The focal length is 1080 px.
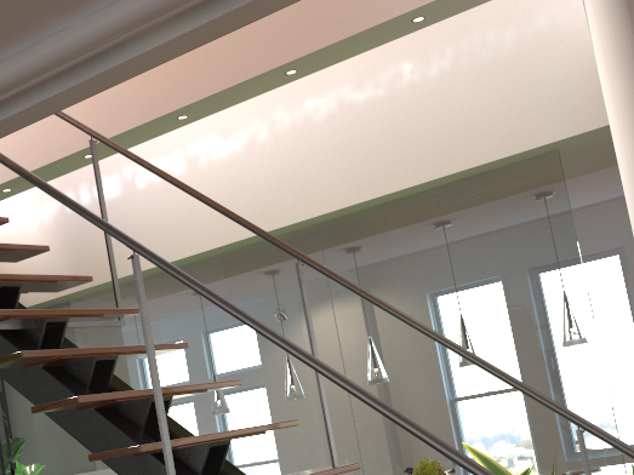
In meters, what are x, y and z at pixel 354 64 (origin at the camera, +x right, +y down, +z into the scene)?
(0.16, -0.77, 4.94)

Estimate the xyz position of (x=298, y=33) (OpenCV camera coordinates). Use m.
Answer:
(-0.07, -0.77, 4.18)

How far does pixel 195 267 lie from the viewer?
5560 mm

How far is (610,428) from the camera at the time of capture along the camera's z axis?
438 centimetres

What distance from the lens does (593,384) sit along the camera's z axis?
4.43 m

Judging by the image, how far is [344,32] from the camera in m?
4.07

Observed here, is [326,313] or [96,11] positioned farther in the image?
[326,313]

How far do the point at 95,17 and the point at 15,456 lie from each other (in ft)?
8.35

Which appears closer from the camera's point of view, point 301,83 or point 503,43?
point 503,43

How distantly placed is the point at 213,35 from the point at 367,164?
234cm

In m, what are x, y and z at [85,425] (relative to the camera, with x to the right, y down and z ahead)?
(-0.72, 0.58, 3.26)

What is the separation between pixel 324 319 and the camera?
513 centimetres

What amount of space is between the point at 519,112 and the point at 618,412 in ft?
17.1

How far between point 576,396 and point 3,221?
2.43 m

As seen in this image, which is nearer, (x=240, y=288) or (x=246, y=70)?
(x=246, y=70)

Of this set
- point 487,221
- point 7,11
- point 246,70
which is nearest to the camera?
point 7,11

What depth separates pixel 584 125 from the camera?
172 inches

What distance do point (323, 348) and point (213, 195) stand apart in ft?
3.07

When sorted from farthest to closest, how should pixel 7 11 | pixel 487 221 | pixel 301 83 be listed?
pixel 301 83, pixel 487 221, pixel 7 11

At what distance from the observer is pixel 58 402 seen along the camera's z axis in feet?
9.75

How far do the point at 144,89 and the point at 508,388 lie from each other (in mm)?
2004

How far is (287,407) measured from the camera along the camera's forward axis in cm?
521

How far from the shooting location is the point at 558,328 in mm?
4521
